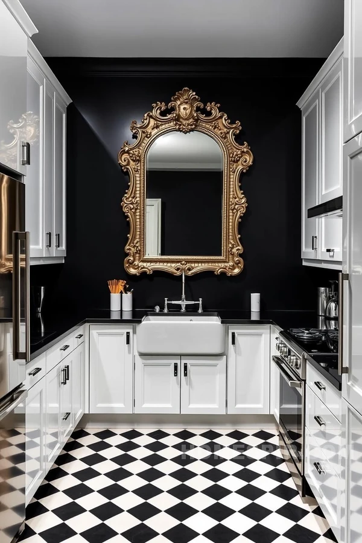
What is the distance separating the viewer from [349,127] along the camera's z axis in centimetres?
166

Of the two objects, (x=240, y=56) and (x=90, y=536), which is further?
(x=240, y=56)

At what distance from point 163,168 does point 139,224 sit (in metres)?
0.51

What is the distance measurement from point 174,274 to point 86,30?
1955 millimetres

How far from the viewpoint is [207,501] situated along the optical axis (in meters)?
2.48

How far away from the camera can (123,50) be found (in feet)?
12.0

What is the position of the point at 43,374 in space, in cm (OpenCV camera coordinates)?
(-73, 54, 244)

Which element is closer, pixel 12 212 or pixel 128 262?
pixel 12 212

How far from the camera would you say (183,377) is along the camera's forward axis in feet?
11.4

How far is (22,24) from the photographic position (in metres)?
2.10

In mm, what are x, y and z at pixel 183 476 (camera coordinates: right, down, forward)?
(16, 1225, 2752)

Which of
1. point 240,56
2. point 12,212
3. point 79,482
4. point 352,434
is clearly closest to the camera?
point 352,434

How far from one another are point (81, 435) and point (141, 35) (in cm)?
299

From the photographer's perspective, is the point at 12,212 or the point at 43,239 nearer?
the point at 12,212

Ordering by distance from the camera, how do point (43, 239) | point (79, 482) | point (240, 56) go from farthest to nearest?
point (240, 56)
point (43, 239)
point (79, 482)

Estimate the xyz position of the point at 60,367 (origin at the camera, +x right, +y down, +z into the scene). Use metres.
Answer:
(-0.73, 0.58, 2.79)

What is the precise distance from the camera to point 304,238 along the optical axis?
3730mm

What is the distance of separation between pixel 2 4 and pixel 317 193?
230 cm

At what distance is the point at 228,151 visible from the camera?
3.85 m

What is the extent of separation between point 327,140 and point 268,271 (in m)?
1.25

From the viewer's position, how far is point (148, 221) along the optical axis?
390cm

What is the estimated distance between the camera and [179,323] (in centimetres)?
336

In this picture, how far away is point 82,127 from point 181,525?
3065 mm
